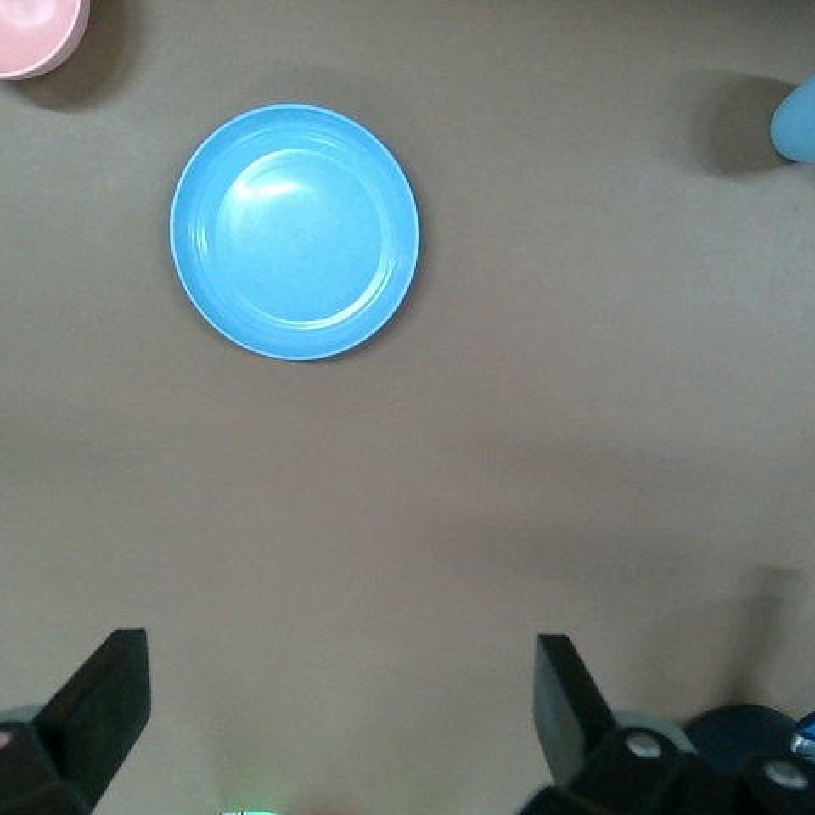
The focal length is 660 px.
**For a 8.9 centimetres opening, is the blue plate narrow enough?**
No.

